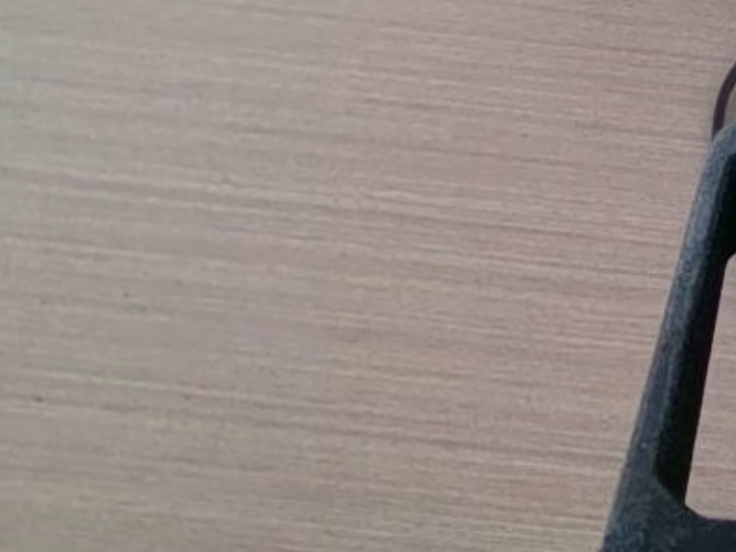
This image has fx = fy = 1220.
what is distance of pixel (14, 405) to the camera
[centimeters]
32.9
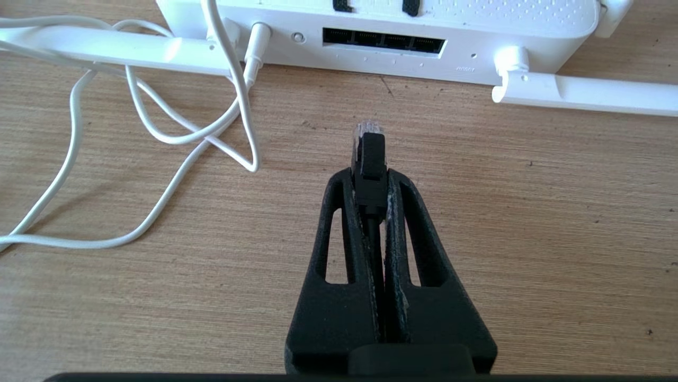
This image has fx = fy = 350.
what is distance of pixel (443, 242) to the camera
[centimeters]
15.4
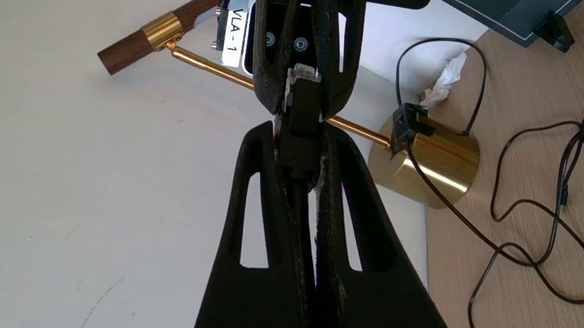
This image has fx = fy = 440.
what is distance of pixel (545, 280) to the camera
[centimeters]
42.7
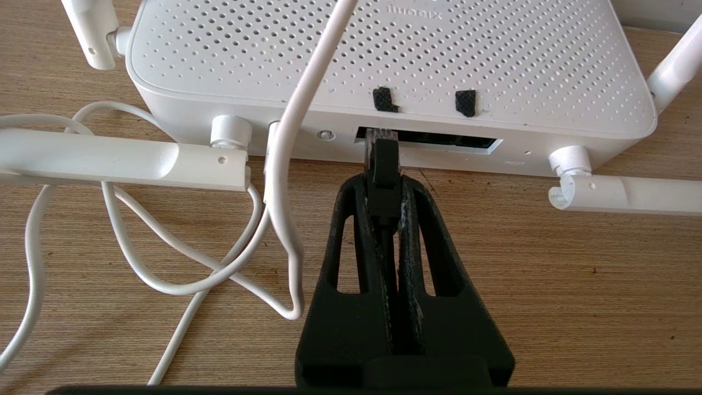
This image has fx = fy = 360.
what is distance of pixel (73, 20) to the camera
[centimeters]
13.1
